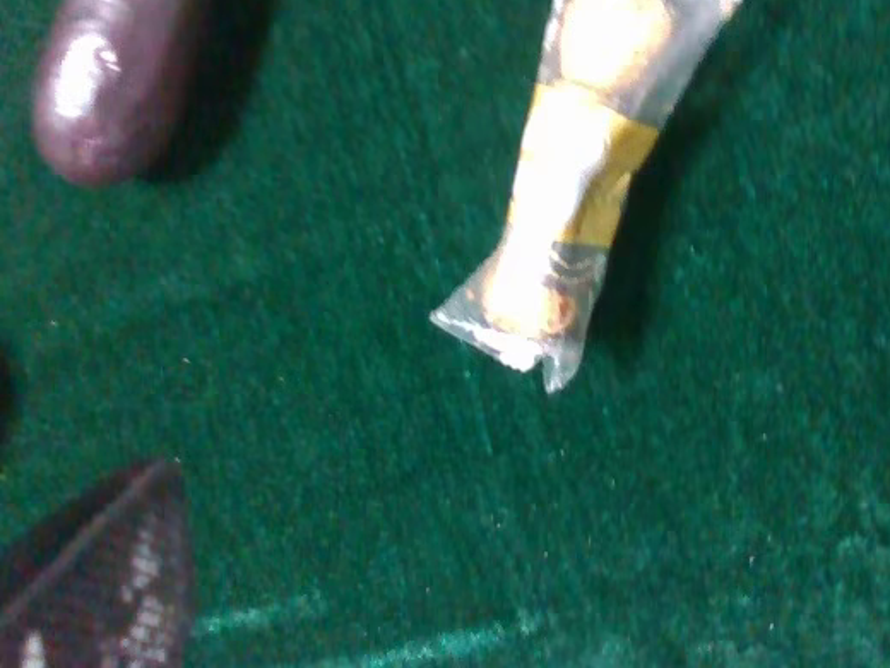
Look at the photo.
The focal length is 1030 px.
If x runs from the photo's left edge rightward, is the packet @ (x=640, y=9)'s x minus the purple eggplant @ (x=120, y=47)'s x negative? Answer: no
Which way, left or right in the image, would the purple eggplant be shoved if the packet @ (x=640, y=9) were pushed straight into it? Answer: left
